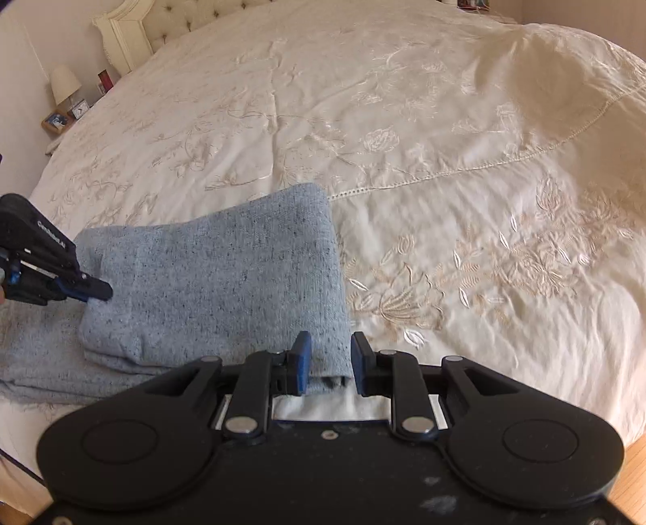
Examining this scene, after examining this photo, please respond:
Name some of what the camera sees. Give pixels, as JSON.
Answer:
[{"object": "small wooden bedside table", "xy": [53, 145]}, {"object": "cream tufted headboard", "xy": [189, 15]}, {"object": "white shade", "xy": [65, 84]}, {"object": "pale plain wall", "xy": [28, 44]}, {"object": "small clock", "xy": [82, 108]}]

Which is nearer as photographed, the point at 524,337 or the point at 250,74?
the point at 524,337

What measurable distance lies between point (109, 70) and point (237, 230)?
1981 millimetres

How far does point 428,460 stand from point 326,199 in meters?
0.24

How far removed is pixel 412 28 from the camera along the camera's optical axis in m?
0.68

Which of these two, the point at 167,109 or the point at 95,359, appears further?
the point at 167,109

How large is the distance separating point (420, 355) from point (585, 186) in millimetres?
306

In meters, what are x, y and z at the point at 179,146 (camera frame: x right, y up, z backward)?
(-0.253, 0.202, -0.425)

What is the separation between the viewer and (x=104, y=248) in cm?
28.0

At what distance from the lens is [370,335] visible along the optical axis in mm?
221

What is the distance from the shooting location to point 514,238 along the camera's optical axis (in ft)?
0.82

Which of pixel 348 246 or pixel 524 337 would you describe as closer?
pixel 524 337

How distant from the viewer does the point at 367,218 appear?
28.4cm

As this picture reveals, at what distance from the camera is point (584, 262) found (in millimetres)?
219

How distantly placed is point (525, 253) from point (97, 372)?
0.41 metres

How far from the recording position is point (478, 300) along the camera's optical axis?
0.730 feet

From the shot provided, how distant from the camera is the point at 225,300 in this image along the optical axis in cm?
22.0

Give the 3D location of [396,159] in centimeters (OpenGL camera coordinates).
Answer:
(7.5, 12.7, -33.1)
